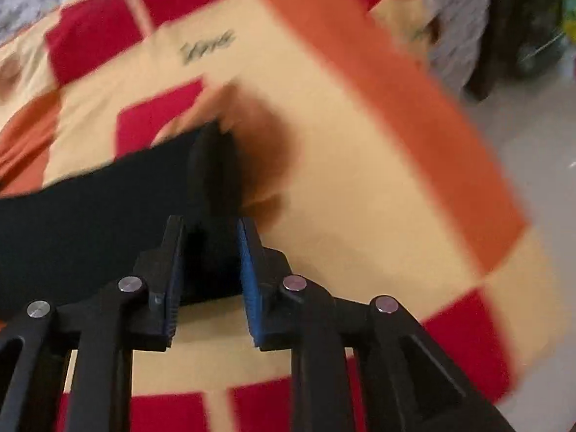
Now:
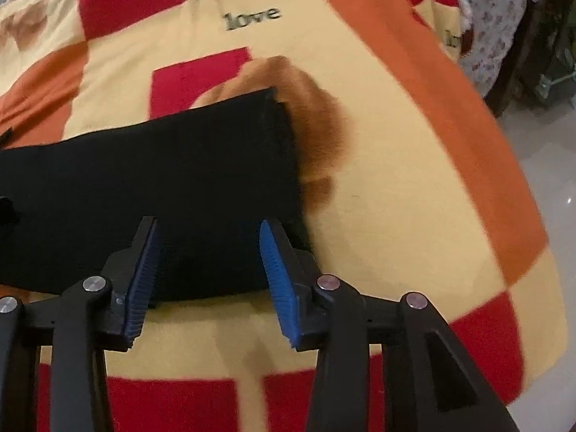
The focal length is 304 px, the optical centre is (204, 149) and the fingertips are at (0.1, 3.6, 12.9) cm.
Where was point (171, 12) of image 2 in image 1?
[133, 50]
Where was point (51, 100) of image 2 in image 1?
[32, 148]
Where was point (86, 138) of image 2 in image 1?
[64, 181]
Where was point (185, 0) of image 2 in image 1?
[145, 37]
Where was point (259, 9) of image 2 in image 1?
[214, 35]
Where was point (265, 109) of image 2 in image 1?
[214, 140]
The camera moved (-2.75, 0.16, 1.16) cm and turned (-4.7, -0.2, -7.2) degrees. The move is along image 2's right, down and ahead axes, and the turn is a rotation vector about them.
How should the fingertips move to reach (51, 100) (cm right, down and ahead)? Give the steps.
Same point in image 1: (32, 148)
Lens distortion: too large to triangulate
Estimated depth ~ 27.2 cm
Right of the camera ~ -15.2 cm
Down from the camera ~ -4.8 cm
From the fingertips = (right, down, depth) - fingertips = (-15.2, -4.8, 27.2) - (0.1, 3.6, 12.9) = (-15.3, -8.4, 14.3) cm
Between the fingers? no
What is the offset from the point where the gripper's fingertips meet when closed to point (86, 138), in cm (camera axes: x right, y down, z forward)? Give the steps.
Same point in image 1: (64, 181)
Lens distortion: too large to triangulate
Estimated depth ~ 20.6 cm
Right of the camera ~ -8.5 cm
Down from the camera ~ -0.7 cm
From the fingertips = (right, down, depth) - fingertips = (-8.5, -0.7, 20.6) - (0.1, 3.6, 12.9) = (-8.6, -4.3, 7.7) cm
Between the fingers? no
